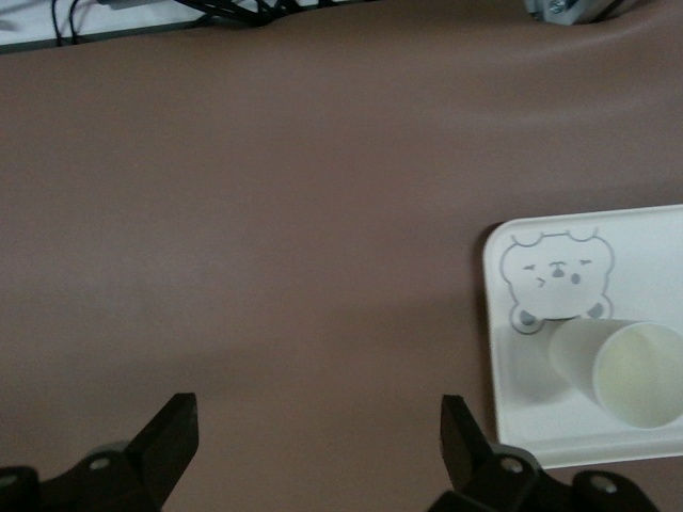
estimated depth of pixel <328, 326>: 0.371 m
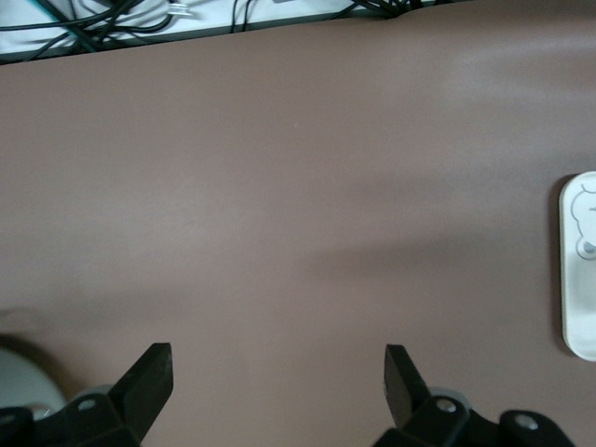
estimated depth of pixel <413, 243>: 0.429 m
